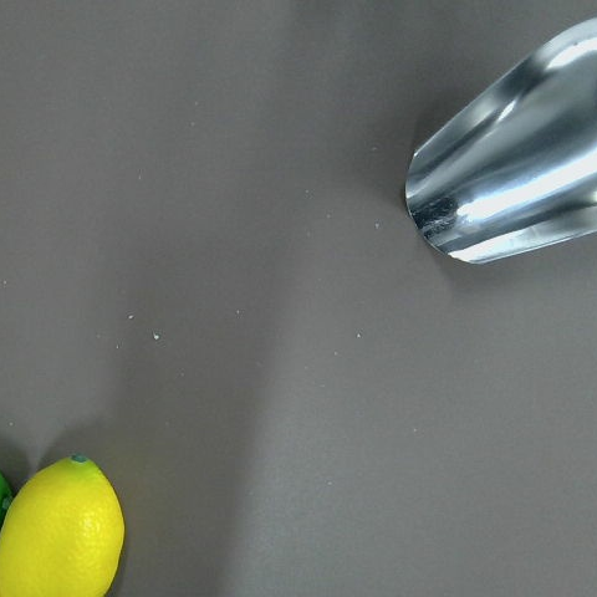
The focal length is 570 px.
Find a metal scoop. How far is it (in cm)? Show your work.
Location: (532, 163)
Opposite edges: (508, 70), (557, 242)
Size in pixels = sqrt((557 - 508)^2 + (242 - 70)^2) = 179 px
True size: about 9.3 cm
Distance = focal length * true size / size in pixels = 570 * 9.3 / 179 = 29.6 cm
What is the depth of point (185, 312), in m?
0.341
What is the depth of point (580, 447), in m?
0.315
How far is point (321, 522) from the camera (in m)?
0.335
